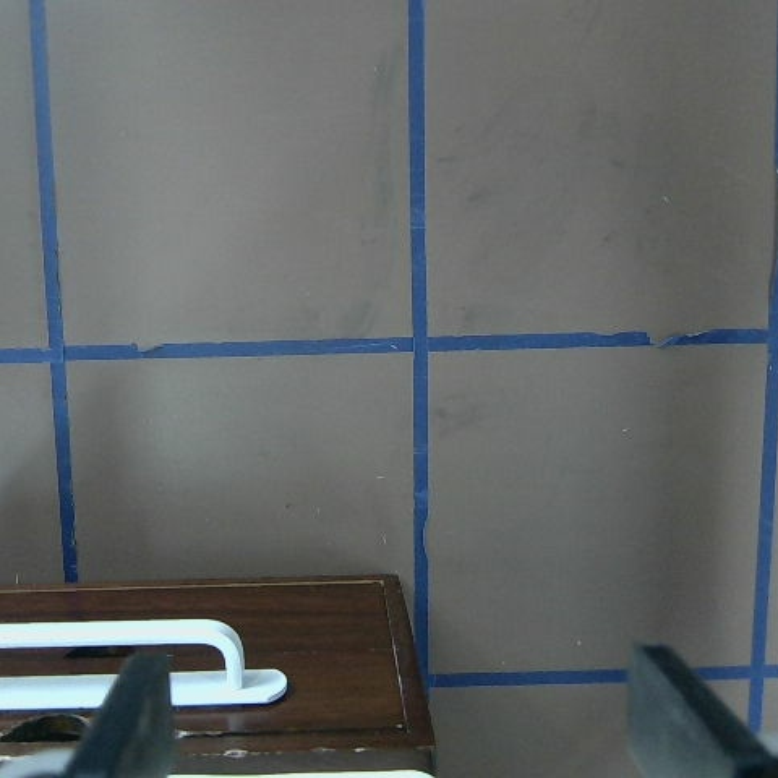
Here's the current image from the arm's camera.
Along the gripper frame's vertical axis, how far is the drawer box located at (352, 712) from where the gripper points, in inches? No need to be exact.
Move 4 inches down.
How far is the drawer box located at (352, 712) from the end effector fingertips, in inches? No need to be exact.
Close to 8 inches.
